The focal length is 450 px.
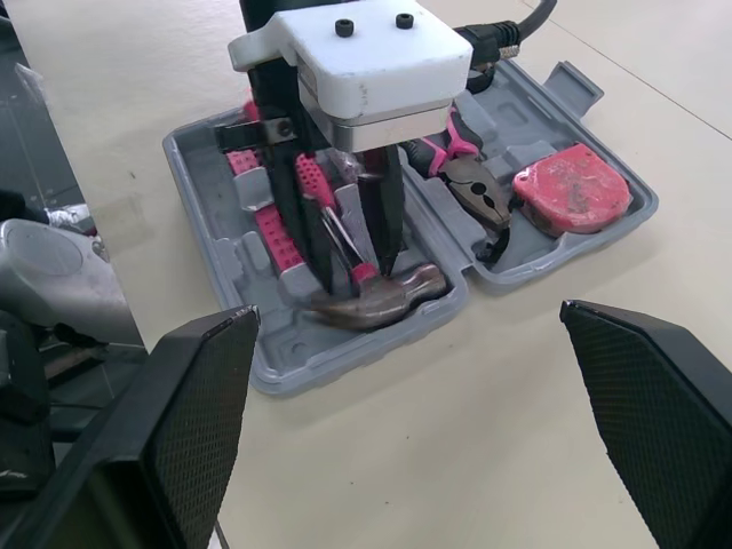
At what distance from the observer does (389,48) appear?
0.397 feet

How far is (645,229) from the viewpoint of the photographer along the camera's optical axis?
0.911 feet

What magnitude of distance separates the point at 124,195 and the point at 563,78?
305 mm

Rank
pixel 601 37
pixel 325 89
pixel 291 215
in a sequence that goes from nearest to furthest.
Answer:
pixel 325 89
pixel 291 215
pixel 601 37

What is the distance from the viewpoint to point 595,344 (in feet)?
0.295

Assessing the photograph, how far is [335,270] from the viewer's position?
0.249 metres

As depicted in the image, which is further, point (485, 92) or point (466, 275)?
point (485, 92)

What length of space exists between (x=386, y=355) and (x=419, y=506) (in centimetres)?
7.3

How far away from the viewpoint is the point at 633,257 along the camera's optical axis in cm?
26.7

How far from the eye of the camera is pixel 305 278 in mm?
243

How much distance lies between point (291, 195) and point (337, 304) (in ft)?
0.196

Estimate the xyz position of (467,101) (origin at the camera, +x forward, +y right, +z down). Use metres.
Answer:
(0.314, 0.068, -0.124)

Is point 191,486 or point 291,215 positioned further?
point 291,215

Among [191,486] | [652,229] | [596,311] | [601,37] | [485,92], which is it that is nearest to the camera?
[191,486]

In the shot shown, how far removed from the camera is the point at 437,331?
248 mm

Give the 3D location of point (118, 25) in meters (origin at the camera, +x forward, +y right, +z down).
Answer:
(0.404, -0.228, -0.230)

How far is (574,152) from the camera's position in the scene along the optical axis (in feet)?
0.915

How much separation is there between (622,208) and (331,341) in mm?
177

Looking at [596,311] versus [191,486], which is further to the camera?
[596,311]

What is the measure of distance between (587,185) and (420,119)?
0.172 m

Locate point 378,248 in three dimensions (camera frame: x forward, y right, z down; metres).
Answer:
(0.235, 0.004, -0.016)

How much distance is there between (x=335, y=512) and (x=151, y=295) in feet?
0.519

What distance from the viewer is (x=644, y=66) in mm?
359
